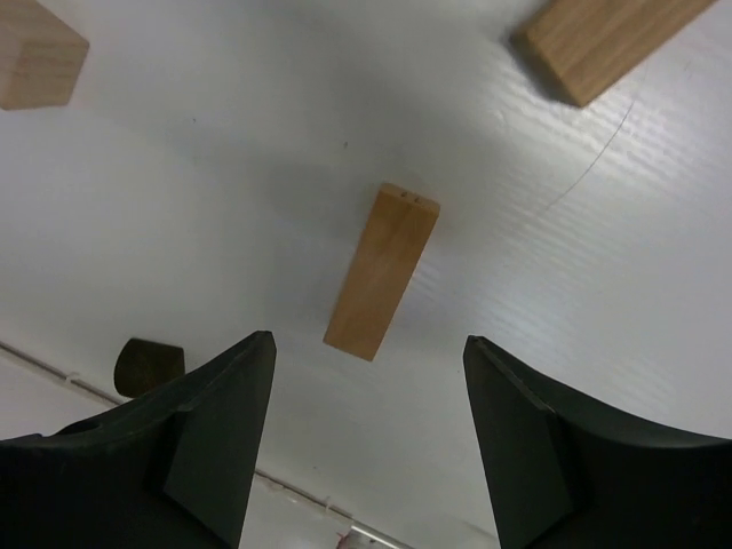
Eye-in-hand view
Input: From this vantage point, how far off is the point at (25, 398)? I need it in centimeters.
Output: 25.2cm.
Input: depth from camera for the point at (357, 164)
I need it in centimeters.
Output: 17.6cm.
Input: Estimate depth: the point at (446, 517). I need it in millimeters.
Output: 251mm.
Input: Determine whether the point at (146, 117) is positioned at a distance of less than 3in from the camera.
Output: No.
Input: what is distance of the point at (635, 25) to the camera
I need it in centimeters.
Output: 12.0cm.
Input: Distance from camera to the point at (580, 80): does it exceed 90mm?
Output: Yes.
